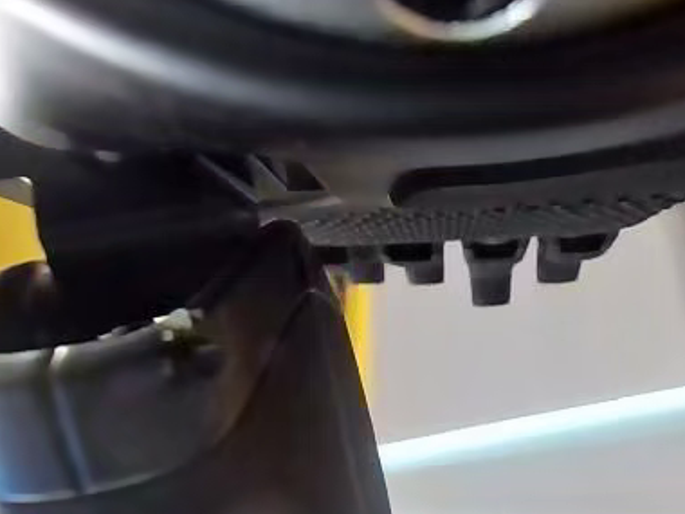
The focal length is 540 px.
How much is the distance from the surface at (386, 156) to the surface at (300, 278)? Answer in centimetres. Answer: about 1.9 cm
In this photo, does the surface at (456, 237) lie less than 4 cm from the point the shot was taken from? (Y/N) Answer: N
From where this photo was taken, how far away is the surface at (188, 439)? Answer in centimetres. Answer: about 5.5 cm
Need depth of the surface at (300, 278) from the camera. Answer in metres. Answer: about 0.068 m
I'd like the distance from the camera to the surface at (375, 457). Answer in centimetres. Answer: about 7.8 cm
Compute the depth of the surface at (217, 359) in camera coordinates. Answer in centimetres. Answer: about 5.7 cm
